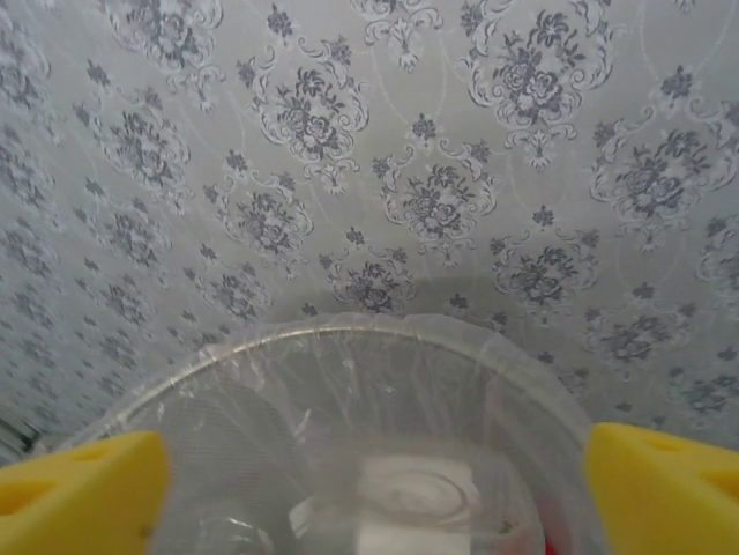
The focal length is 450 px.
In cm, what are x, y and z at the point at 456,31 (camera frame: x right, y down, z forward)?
(3.9, -11.2, 20.4)

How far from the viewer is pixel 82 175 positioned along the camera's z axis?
11.96 inches

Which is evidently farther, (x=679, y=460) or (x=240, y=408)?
(x=240, y=408)

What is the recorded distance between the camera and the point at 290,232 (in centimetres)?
30.4

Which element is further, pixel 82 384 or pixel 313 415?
pixel 82 384

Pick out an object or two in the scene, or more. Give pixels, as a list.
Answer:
- clear bottle (404,497)

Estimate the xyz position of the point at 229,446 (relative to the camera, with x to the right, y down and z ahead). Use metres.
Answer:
(-0.082, 0.097, 0.258)

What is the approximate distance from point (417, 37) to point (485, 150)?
0.067m

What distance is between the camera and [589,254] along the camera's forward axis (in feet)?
0.888

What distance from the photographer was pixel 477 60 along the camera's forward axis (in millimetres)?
210

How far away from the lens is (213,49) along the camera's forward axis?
230 mm

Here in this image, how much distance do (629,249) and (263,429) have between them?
23.9 centimetres

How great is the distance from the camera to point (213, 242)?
32.4 centimetres

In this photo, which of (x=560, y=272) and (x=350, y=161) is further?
(x=560, y=272)

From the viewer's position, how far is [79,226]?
0.338m

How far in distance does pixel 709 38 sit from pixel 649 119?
0.120 ft

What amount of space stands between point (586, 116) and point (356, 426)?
206 mm

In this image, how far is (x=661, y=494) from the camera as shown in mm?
71
